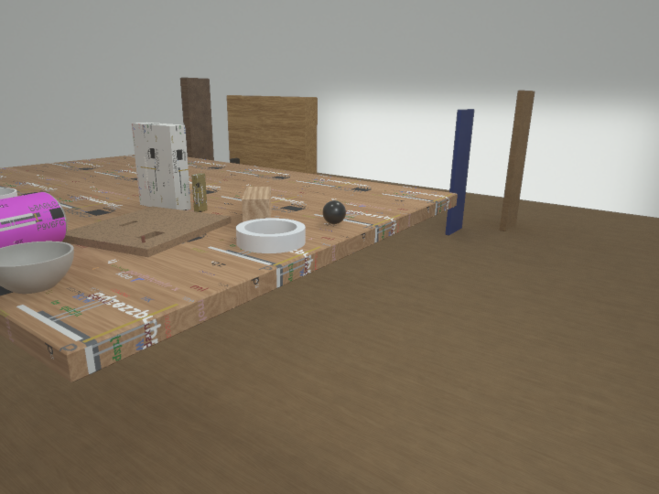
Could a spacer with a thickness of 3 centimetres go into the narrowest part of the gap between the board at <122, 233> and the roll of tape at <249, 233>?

Yes

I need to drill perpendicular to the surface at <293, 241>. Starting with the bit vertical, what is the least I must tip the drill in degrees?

90

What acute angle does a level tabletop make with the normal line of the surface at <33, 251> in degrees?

14

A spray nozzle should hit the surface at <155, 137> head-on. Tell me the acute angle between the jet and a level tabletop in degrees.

0

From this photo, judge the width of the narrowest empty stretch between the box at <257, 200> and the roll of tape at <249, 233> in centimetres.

3

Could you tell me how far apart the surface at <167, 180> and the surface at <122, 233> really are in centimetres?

19

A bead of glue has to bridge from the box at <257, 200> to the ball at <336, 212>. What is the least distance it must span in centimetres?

9

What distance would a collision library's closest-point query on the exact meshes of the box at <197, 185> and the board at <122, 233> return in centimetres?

3

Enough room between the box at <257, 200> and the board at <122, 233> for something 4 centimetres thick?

No

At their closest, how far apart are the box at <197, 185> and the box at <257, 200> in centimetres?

8

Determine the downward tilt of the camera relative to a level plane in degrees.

18

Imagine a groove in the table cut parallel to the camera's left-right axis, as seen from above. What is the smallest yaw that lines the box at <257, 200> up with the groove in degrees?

85

